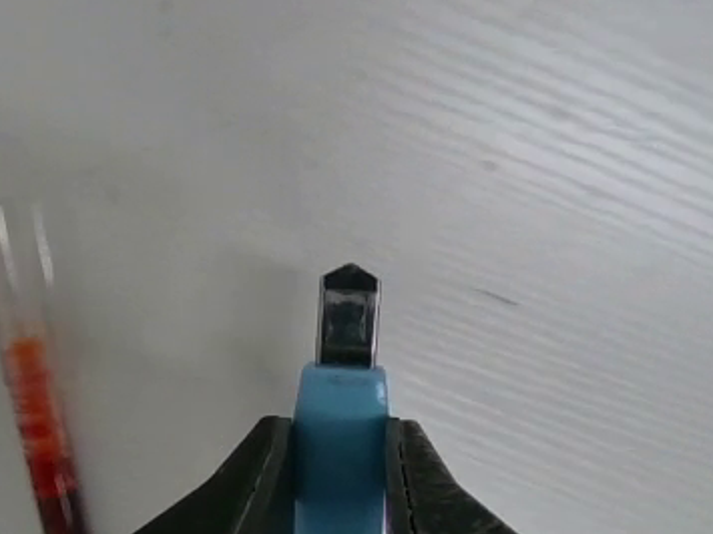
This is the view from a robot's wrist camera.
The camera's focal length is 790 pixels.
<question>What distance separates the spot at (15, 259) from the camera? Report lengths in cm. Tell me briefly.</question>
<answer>From the lens, the spot at (15, 259) is about 17.2 cm away.</answer>
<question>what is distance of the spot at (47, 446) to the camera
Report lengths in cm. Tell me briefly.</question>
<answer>From the viewpoint of this photo, the spot at (47, 446) is 17.2 cm away.</answer>
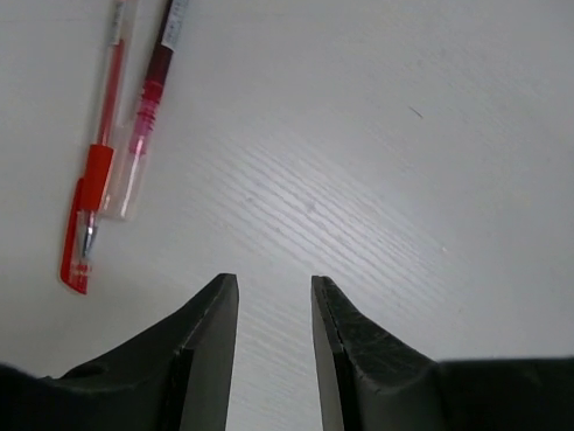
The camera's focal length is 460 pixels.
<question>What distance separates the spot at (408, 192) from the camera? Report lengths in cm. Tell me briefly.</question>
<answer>From the lens, the spot at (408, 192) is about 26.7 cm away.</answer>
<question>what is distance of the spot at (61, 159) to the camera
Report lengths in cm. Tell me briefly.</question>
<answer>From the viewpoint of this photo, the spot at (61, 159) is 20.4 cm away.</answer>
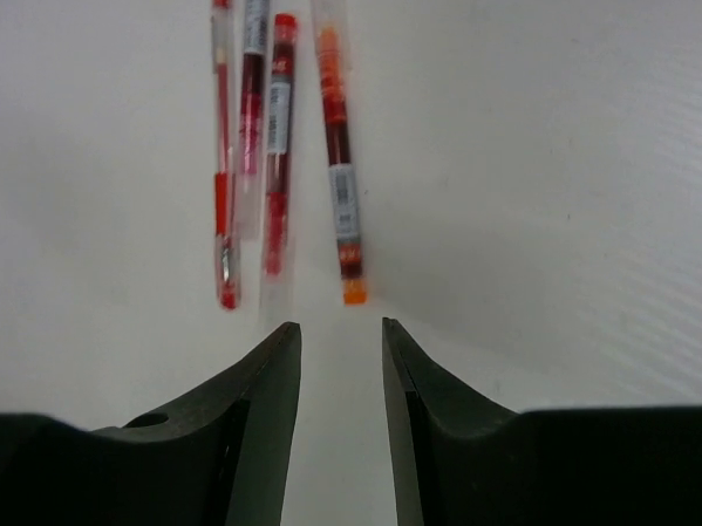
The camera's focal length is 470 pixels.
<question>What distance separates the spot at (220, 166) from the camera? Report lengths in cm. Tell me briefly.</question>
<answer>From the lens, the spot at (220, 166) is about 22.4 cm away.</answer>
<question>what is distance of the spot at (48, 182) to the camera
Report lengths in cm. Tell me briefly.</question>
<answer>From the viewpoint of this photo, the spot at (48, 182) is 30.1 cm away.</answer>
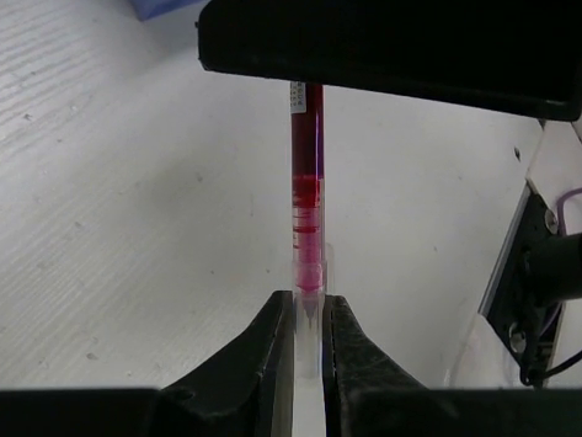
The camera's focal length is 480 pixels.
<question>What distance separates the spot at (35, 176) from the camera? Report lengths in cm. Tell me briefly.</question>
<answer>From the lens, the spot at (35, 176) is about 21.4 cm away.</answer>
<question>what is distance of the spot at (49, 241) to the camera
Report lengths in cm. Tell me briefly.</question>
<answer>From the viewpoint of this photo, the spot at (49, 241) is 21.1 cm away.</answer>
